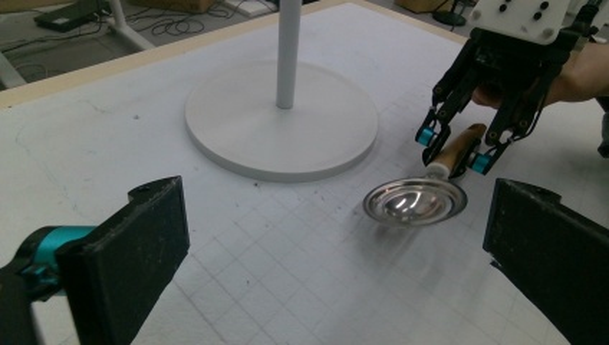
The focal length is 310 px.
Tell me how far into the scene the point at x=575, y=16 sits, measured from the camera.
22.6 centimetres
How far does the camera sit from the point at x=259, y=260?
22.5 centimetres
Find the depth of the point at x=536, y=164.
33.9 centimetres
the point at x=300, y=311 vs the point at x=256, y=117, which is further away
the point at x=256, y=117
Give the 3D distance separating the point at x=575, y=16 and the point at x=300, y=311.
28.6 centimetres
